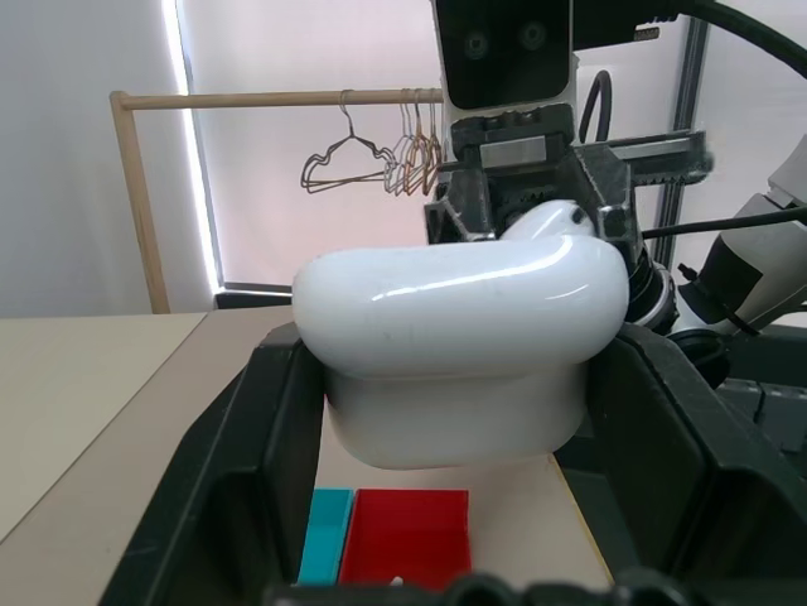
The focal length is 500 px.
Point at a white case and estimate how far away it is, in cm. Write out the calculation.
Position in the image: (460, 342)
Endpoints: (325, 365), (610, 340)
Size in pixels = sqrt((610 - 325)^2 + (365 - 340)^2) = 286 px
Physical size: about 4.6 cm
Distance from the camera = focal length * physical size / size in pixels = 500 * 4.6 / 286 = 8.0 cm
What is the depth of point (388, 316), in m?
0.072
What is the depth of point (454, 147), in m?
0.160
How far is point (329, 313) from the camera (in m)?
0.074
